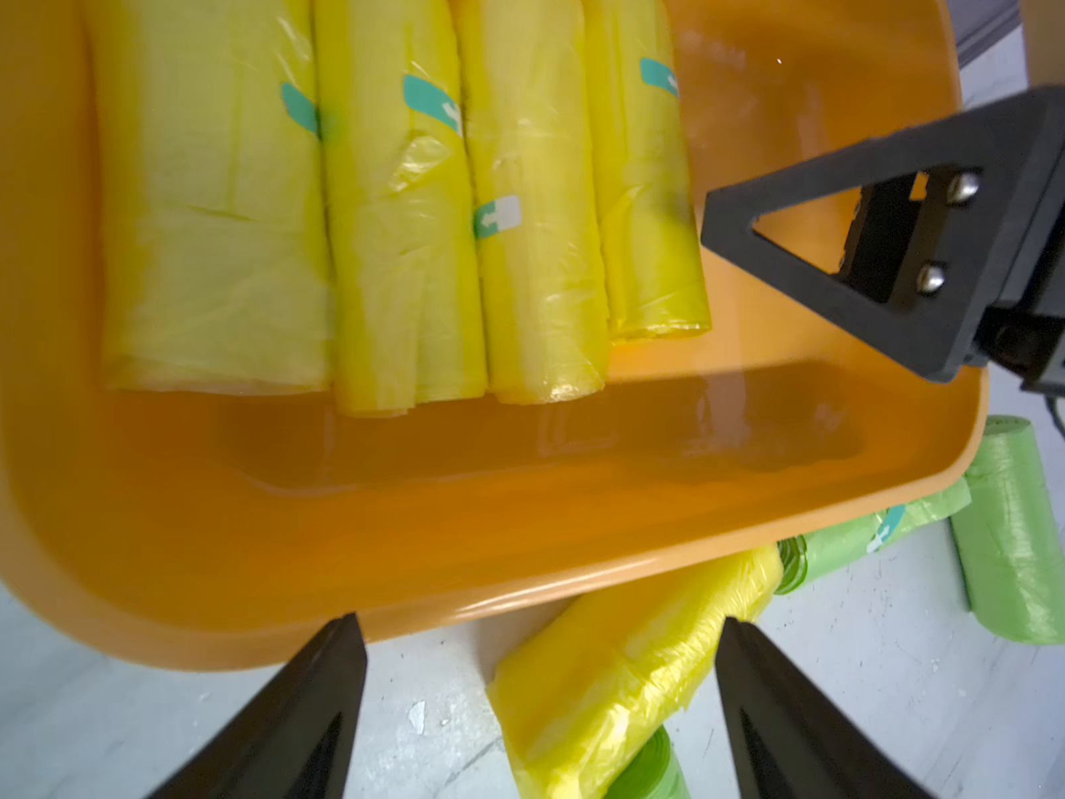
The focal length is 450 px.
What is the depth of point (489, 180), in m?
0.149
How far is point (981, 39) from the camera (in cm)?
24.5
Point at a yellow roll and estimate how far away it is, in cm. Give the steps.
Position in the image: (522, 40)
Edges: (477, 203), (592, 193)
Size in pixels = √((592 − 477)² + (203 − 193)²) = 115 px
Real size ≈ 4.1 cm
Distance from the camera = focal length × real size ÷ size in pixels = 450 × 4.1 ÷ 115 = 16.0 cm
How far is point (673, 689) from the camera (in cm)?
16.2
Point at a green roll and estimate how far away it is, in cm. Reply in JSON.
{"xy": [1005, 528], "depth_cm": 28.3}
